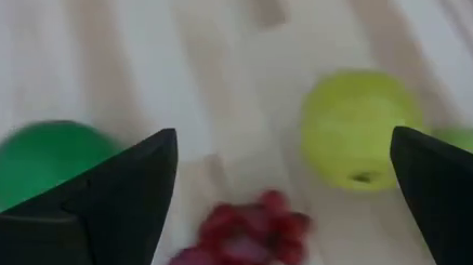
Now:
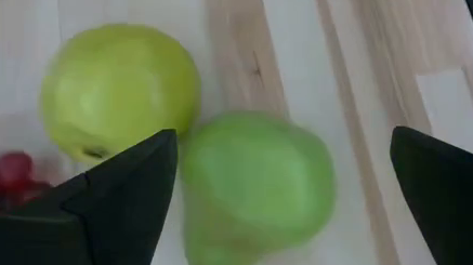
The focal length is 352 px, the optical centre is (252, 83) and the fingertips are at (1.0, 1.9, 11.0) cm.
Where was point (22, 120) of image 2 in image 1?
[247, 163]
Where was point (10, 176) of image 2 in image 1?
[277, 210]
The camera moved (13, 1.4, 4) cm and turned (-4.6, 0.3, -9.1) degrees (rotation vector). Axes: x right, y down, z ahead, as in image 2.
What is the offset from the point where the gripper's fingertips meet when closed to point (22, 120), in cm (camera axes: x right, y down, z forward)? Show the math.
In image 1: (247, 163)
Lens distortion: small
Without the rotation = (247, 163) rotated by (4.6, -0.3, 9.1) degrees = (235, 132)
Parallax in x = 235 − 22 = 213 px
Pixels from centre = 235 − 252 = -17 px
Depth = (focal length × move right − pixels from centre × move ahead) ÷ parallax = (352 × 13 − (-17) × 4) ÷ 213 = (4576 − (-68)) ÷ 213 = 4644 ÷ 213 = 21.8 cm
Right of the camera ≈ -14.4 cm
Down from the camera ≈ 2.3 cm
Offset = (right, down, depth) − fingertips = (-14.4, 2.3, 21.8) − (1.0, 1.9, 11.0) = (-15.4, 0.4, 10.8) cm
If I closed now, would that point be between the fingertips? no
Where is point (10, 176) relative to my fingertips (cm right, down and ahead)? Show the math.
In image 1: (277, 210)
Lens distortion: small
Without the rotation = (277, 210) rotated by (4.6, -0.3, 9.1) degrees = (257, 181)
Parallax in x = 257 − 10 = 247 px
Pixels from centre = 257 − 252 = 5 px
Depth = (focal length × move right − pixels from centre × move ahead) ÷ parallax = (352 × 13 − 5 × 4) ÷ 247 = (4576 − 20) ÷ 247 = 4556 ÷ 247 = 18.4 cm
Right of the camera ≈ -12.8 cm
Down from the camera ≈ 5.0 cm
Offset = (right, down, depth) − fingertips = (-12.8, 5.0, 18.4) − (1.0, 1.9, 11.0) = (-13.8, 3.1, 7.4) cm
If I closed now, would that point be between the fingertips? no
